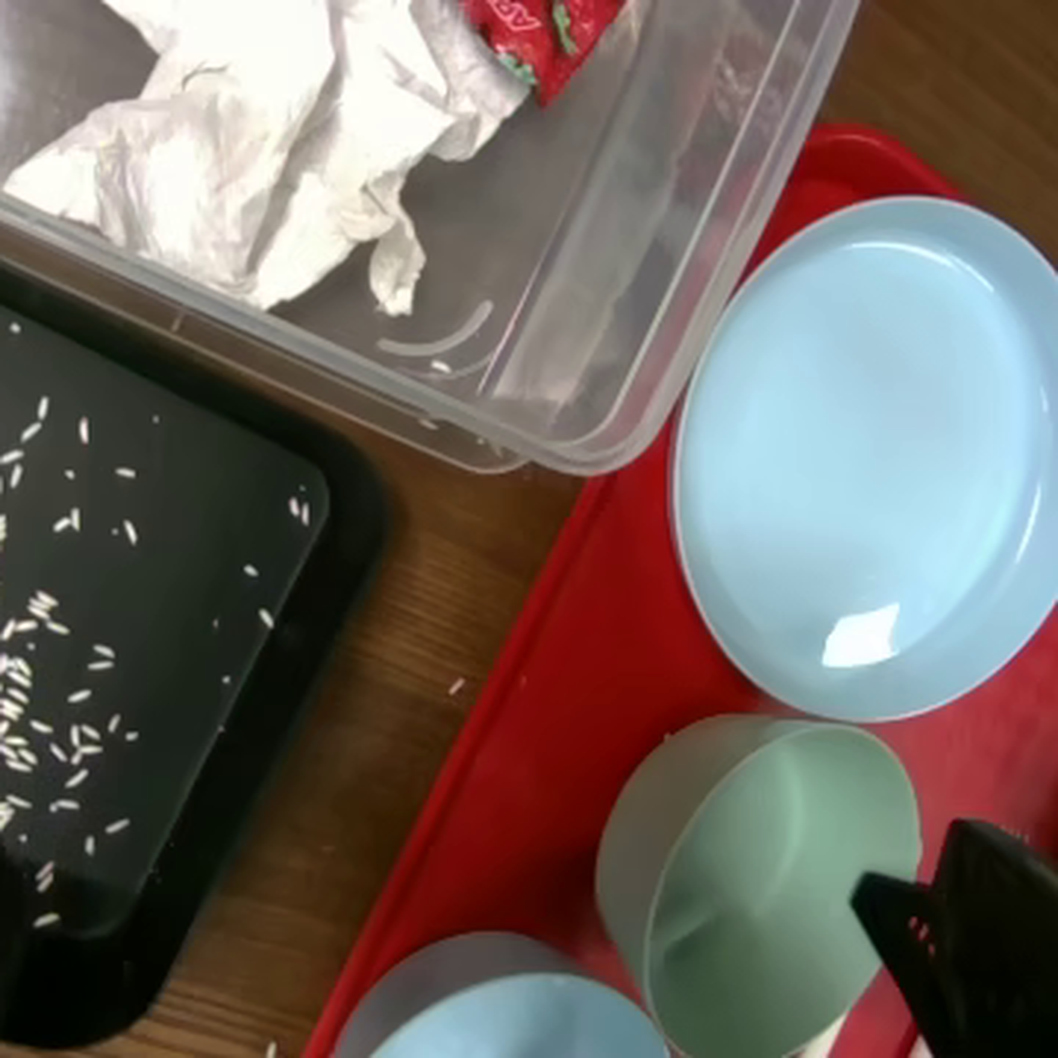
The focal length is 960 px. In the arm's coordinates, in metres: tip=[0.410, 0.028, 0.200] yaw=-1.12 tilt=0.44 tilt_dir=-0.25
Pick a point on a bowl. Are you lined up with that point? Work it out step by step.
Bowl: pixel (765, 809)
Going straight down, the gripper lands at: (276, 559)
Offset right in the picture ≈ 0.181 m
Offset up in the picture ≈ -0.102 m
Picture right, in the arm's axes = (cos(yaw), sin(yaw)) = (cos(-1.12), sin(-1.12)) = (0.436, -0.900)
Picture up, in the arm's axes = (-sin(yaw), cos(yaw)) = (0.900, 0.436)
Move = offset right × picture right + offset up × picture up = 0.181 × (0.436, -0.900) + (-0.102) × (0.900, 0.436) = (-0.013, -0.207) m
Target = tip + move = (0.410, 0.028) + (-0.013, -0.207) = (0.397, -0.179) m
Length of the move = √((-0.013)² + (-0.207)²) = 0.207 m
Lined up (within 0.02 m)? 0.207 ≥ 0.02, so no
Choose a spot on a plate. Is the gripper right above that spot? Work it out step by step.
Plate: pixel (891, 430)
Going straight down, the gripper lands at: (276, 559)
Offset right in the picture ≈ 0.224 m
Offset up in the picture ≈ 0.041 m
Picture right, in the arm's axes = (cos(yaw), sin(yaw)) = (cos(-1.12), sin(-1.12)) = (0.436, -0.900)
Picture up, in the arm's axes = (-sin(yaw), cos(yaw)) = (0.900, 0.436)
Move = offset right × picture right + offset up × picture up = 0.224 × (0.436, -0.900) + 0.041 × (0.900, 0.436) = (0.135, -0.184) m
Target = tip + move = (0.410, 0.028) + (0.135, -0.184) = (0.545, -0.156) m
Length of the move = √(0.135² + (-0.184)²) = 0.228 m
Lined up (within 0.02 m)? 0.228 ≥ 0.02, so no
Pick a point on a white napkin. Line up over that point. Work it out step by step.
White napkin: pixel (230, 174)
Going straight down, the gripper lands at: (276, 559)
Offset right in the picture ≈ -0.014 m
Offset up in the picture ≈ 0.104 m
Picture right, in the arm's axes = (cos(yaw), sin(yaw)) = (cos(-1.12), sin(-1.12)) = (0.436, -0.900)
Picture up, in the arm's axes = (-sin(yaw), cos(yaw)) = (0.900, 0.436)
Move = offset right × picture right + offset up × picture up = -0.014 × (0.436, -0.900) + 0.104 × (0.900, 0.436) = (0.087, 0.058) m
Target = tip + move = (0.410, 0.028) + (0.087, 0.058) = (0.497, 0.086) m
Length of the move = √(0.087² + 0.058²) = 0.105 m
Lined up already (within 0.02 m)? 0.105 ≥ 0.02, so no
